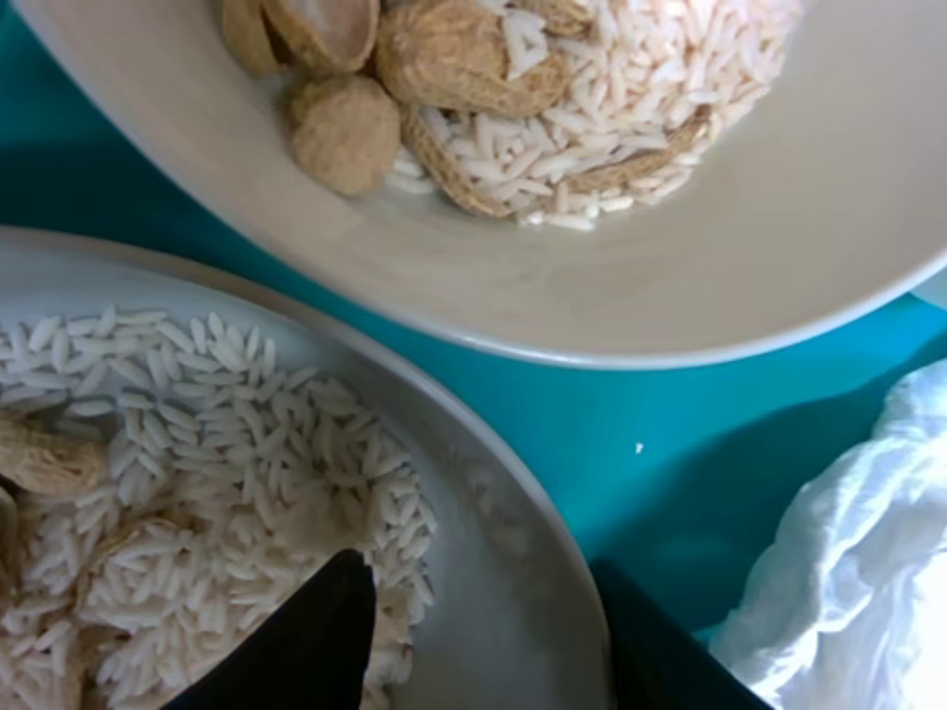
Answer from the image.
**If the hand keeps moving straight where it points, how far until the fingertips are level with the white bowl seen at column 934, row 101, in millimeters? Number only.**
13

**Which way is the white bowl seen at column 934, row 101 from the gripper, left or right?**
right

